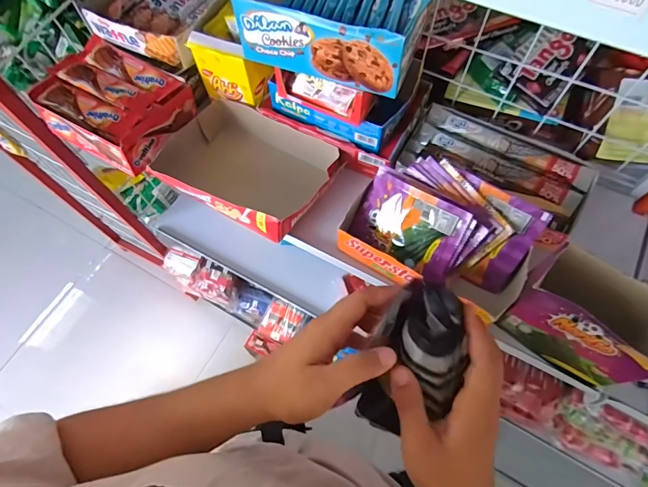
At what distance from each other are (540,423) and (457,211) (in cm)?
52.8

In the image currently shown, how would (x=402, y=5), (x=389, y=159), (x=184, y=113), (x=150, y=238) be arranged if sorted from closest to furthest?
(x=402, y=5), (x=389, y=159), (x=184, y=113), (x=150, y=238)

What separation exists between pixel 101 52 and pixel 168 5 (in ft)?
0.397

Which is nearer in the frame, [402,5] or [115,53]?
[402,5]

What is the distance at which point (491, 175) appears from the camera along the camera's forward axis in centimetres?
53.1

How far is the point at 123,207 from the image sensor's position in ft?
3.154

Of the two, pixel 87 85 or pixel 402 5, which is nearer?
pixel 402 5

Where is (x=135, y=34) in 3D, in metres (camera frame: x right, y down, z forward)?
(-0.263, -0.292, 0.559)

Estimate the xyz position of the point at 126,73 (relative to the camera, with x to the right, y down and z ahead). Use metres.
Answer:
(-0.281, -0.242, 0.569)

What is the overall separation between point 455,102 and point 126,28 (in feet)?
1.596

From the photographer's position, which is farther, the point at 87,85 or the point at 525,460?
the point at 525,460

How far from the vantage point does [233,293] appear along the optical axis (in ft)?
3.767

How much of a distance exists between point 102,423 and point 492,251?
1.440 feet

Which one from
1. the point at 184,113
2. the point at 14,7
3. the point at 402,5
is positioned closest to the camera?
the point at 402,5

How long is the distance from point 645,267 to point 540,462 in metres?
0.922

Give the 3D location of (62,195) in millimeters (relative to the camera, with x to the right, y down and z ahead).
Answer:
(-768, -142, 1173)

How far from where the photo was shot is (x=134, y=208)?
3.385 ft

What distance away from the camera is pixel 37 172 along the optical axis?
1056 mm

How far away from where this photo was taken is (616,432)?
69.6 centimetres

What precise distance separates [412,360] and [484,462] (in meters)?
0.088

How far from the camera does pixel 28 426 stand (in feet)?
0.995

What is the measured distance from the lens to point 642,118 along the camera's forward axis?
53.1cm

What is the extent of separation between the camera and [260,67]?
1.831 ft
